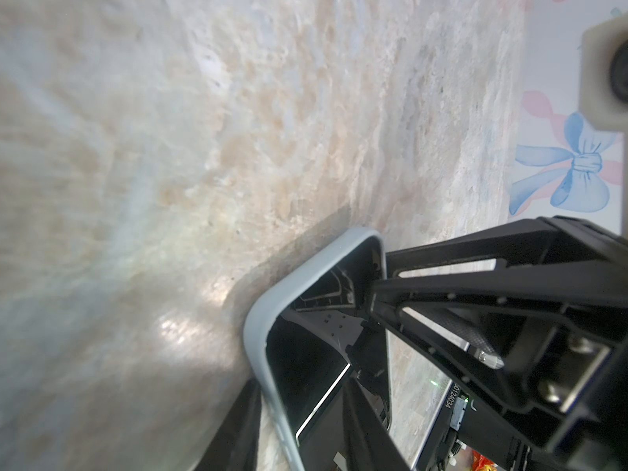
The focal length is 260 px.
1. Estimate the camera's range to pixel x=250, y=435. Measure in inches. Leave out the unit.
2.8
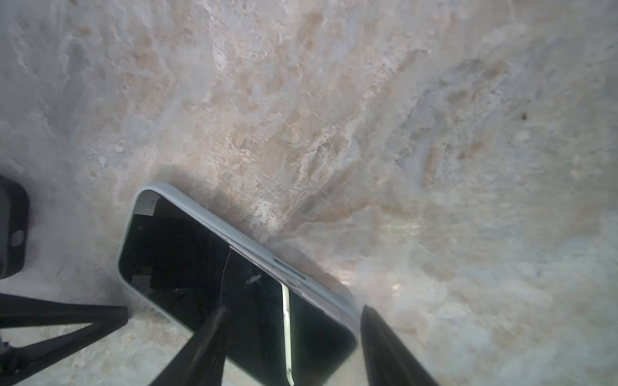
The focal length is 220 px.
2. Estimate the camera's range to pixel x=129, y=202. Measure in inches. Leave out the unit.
5.6
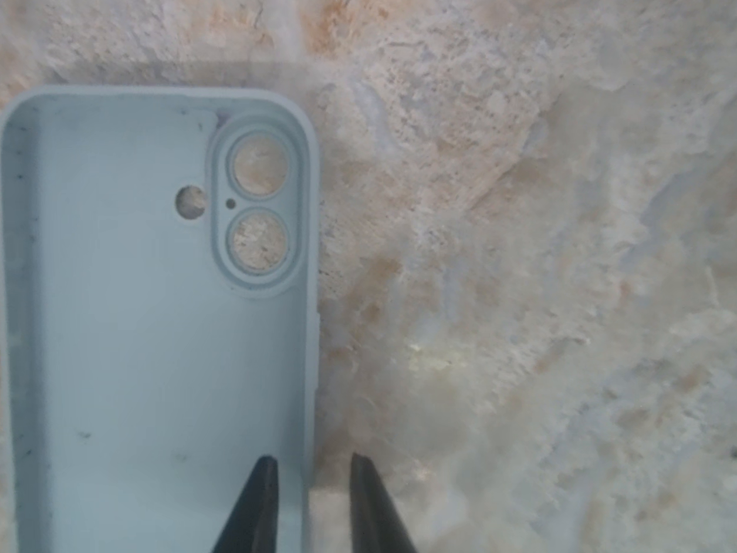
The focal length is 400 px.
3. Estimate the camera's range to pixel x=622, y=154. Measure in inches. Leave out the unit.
4.3
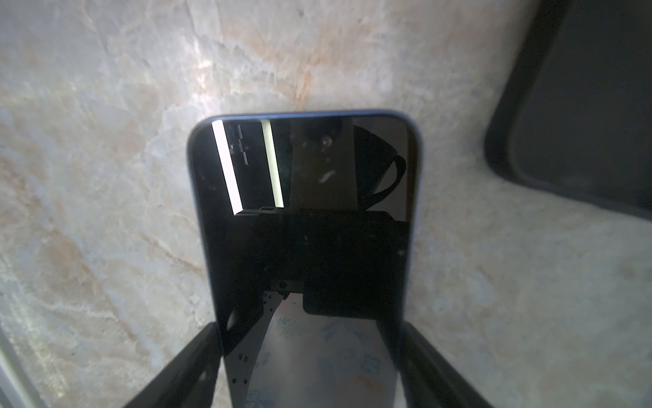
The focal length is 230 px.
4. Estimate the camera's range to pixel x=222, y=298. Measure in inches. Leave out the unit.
3.6
